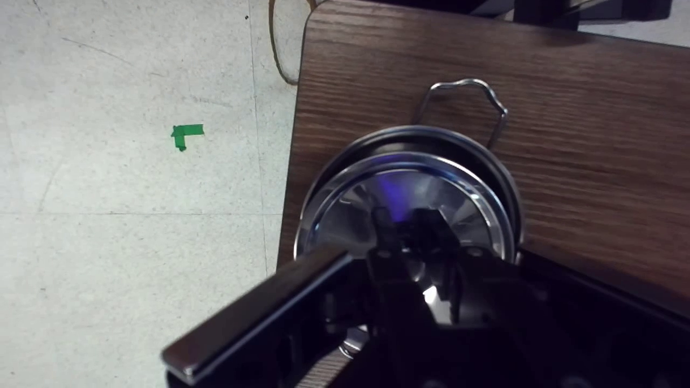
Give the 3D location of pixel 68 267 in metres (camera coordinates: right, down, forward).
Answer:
(-0.703, 0.183, 1.000)

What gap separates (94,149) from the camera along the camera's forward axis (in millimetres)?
921

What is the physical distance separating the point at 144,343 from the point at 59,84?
0.67 meters

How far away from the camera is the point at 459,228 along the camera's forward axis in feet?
0.53

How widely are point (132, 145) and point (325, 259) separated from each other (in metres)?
0.94

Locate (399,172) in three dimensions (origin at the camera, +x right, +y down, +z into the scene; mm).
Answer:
(22, -9, 165)

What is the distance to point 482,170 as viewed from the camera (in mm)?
167

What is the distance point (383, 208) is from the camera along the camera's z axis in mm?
168

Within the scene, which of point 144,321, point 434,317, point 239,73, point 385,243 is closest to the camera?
point 434,317

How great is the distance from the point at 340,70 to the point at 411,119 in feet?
0.13

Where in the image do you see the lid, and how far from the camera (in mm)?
[350, 202], 170 mm

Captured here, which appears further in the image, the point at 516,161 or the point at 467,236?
the point at 516,161

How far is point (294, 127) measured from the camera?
7.51 inches

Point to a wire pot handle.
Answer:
(469,82)

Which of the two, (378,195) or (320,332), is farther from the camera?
(378,195)

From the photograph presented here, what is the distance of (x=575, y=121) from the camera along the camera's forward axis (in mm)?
182

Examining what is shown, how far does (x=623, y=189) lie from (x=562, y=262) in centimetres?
9.5

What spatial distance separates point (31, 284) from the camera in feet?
3.34

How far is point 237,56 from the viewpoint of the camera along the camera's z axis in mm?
849
